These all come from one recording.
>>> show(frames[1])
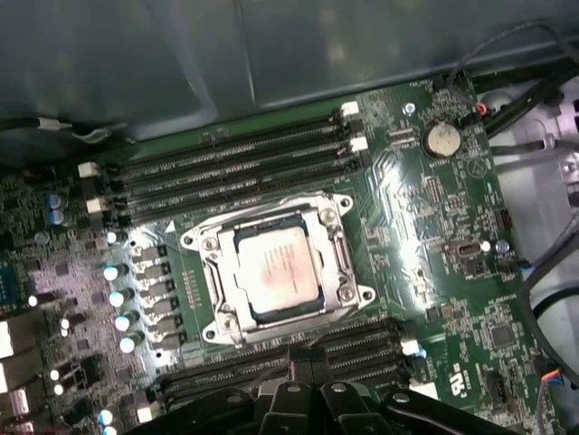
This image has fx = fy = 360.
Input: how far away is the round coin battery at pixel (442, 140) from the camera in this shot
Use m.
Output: About 0.211 metres from the camera.
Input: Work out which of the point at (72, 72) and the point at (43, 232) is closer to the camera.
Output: I'd say the point at (72, 72).
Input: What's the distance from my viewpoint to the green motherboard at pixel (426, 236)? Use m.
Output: Estimated at 0.215 metres.
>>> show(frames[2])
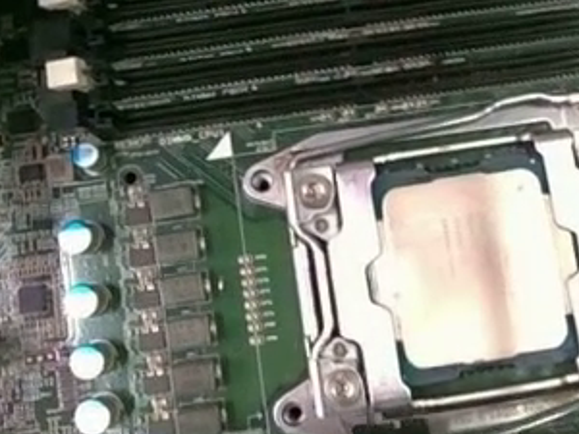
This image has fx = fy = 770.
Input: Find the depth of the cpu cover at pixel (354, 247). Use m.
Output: Estimated at 0.182 metres.
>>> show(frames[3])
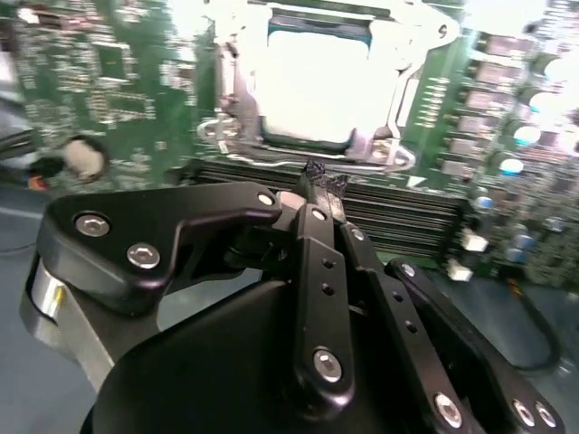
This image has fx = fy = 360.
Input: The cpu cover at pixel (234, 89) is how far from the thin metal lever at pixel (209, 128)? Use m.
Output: approx 0.026 metres
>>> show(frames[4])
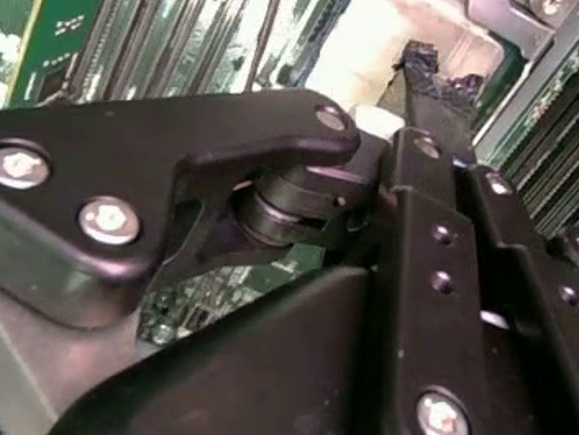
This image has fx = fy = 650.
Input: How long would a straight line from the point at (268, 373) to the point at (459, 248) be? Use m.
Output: Approximately 0.036 metres.
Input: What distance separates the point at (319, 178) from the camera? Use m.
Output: Around 0.109 metres.
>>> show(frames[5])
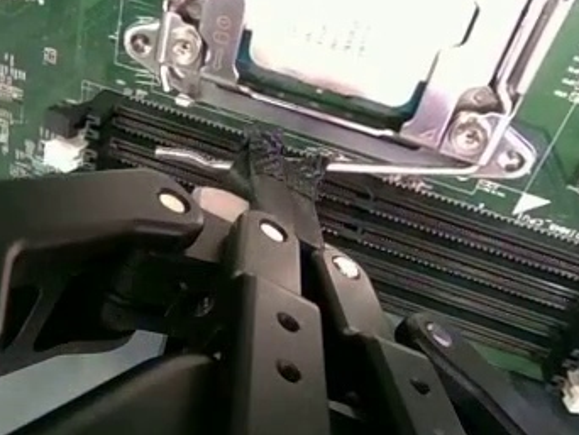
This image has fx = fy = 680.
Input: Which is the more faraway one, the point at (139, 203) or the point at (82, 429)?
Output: My answer is the point at (139, 203).
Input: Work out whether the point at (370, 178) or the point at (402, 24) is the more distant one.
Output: I think the point at (370, 178).
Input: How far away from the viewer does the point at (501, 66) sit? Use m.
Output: It's about 0.148 metres away.
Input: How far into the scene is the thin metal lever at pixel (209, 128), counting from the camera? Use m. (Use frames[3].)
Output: 0.172 metres or so.
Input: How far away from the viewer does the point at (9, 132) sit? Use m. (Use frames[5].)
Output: Approximately 0.190 metres.
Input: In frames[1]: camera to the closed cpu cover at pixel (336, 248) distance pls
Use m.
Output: Looks like 0.207 metres.
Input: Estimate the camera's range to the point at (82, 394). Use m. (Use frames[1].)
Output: The camera is 0.203 metres from the point at (82, 394).
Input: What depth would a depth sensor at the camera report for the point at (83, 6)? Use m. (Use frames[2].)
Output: Estimated at 0.184 metres.
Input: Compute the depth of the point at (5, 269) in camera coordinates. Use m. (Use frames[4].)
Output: The point at (5, 269) sits about 0.072 metres away.
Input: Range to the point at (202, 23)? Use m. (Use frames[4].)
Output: Depth: 0.172 metres.
